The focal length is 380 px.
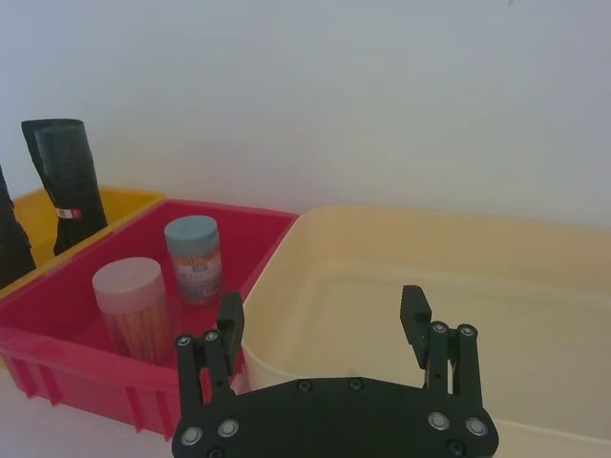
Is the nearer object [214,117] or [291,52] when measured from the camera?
[291,52]

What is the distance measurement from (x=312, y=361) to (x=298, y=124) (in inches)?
9.72

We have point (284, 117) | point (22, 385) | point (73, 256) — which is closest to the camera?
point (22, 385)

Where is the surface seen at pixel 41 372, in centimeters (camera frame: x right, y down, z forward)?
(-18.1, 9.8, 25.3)

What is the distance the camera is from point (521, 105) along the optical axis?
0.341 m

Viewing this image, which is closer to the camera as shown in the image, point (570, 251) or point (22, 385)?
point (22, 385)

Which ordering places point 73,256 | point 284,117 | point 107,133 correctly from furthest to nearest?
1. point 107,133
2. point 284,117
3. point 73,256

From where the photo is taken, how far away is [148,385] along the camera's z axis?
0.704 feet

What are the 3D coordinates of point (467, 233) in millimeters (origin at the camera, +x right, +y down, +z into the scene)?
(164, 5, 383)

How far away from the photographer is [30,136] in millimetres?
356

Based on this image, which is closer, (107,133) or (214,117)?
(214,117)

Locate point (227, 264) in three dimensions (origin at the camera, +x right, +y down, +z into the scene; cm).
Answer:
(-9.2, 4.2, 43.7)

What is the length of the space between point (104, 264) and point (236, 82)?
234 mm

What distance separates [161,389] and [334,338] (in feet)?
0.546

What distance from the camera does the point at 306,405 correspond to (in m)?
0.110

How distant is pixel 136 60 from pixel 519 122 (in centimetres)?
41.8

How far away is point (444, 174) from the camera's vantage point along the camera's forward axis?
0.392 meters

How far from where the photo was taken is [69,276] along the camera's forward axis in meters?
0.325

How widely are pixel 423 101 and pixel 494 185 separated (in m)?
0.113

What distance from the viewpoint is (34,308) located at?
29.7 centimetres

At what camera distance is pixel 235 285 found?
1.334ft

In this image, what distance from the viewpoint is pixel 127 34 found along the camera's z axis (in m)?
0.421

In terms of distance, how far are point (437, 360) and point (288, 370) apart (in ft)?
0.648
